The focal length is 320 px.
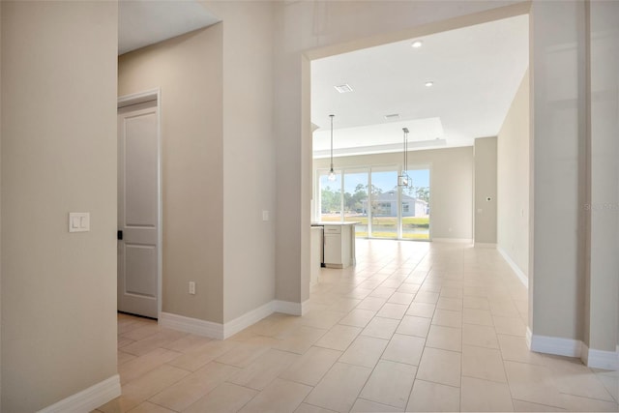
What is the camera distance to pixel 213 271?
2998 mm

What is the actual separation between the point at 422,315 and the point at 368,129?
6.07 m

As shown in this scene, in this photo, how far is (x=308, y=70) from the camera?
12.2 feet

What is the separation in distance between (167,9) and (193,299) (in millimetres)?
2594

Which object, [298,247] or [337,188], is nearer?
[298,247]

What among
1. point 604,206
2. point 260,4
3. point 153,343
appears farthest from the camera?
point 260,4

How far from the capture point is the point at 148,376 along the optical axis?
7.54 feet

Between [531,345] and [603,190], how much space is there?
4.41ft

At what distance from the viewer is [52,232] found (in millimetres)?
1759

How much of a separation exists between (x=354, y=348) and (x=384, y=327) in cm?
59

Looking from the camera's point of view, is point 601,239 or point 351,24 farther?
point 351,24

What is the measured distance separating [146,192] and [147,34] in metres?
1.57

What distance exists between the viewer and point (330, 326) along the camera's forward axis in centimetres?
323

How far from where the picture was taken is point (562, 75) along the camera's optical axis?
2.55 meters

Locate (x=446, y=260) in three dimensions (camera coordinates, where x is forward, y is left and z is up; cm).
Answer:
(716, -303, -120)

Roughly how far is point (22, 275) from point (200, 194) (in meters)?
1.55

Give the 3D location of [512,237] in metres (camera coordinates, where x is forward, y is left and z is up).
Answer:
(6.55, -4.11, -0.63)

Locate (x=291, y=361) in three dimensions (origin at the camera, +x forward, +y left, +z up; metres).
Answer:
(2.50, 0.14, -1.20)

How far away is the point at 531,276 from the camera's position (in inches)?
106

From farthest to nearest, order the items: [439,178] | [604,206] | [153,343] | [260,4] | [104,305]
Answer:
[439,178] > [260,4] > [153,343] > [604,206] > [104,305]

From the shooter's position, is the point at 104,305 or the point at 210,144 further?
the point at 210,144

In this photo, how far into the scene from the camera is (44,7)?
1723mm

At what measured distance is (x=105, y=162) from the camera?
79.5 inches
